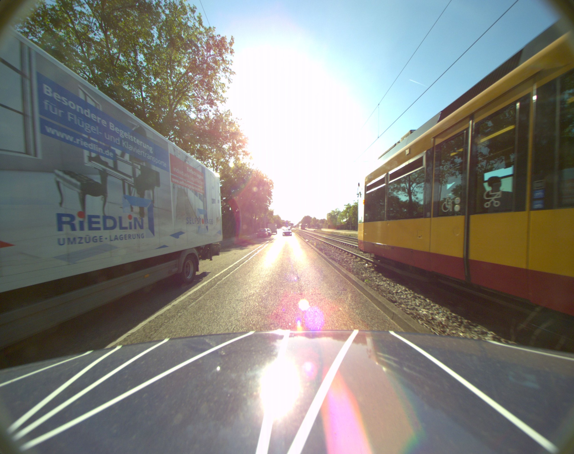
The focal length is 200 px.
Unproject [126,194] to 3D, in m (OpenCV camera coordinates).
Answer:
(-2.85, -0.62, 3.56)

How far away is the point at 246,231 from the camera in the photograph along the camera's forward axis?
144ft

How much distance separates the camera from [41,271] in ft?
7.50

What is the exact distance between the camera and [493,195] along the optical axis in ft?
11.6

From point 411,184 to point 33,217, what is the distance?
906 centimetres

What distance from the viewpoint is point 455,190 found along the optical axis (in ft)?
11.5

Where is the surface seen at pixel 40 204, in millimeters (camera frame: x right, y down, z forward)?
(-2847, -288, 2320)

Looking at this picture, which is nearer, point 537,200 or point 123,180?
point 537,200

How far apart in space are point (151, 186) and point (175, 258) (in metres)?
1.96

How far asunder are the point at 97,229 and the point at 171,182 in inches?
91.4

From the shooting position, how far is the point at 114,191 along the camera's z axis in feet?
10.9

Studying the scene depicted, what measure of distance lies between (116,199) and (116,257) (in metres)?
0.94

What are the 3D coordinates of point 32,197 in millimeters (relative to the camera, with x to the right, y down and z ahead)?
(-2860, -354, 2254)

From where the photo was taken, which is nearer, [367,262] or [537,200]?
[537,200]

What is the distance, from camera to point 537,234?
7.00 ft

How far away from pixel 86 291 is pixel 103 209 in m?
1.53

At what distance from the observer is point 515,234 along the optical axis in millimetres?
2344

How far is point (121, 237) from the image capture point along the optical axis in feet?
11.2

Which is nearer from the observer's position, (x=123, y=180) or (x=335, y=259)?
(x=123, y=180)

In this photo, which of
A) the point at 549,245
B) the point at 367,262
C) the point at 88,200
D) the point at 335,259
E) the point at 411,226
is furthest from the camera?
the point at 335,259

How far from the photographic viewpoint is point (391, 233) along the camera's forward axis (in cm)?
517

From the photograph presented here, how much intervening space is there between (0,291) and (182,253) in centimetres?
334

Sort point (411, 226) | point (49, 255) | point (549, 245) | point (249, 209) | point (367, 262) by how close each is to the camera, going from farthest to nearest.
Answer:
1. point (249, 209)
2. point (367, 262)
3. point (411, 226)
4. point (49, 255)
5. point (549, 245)
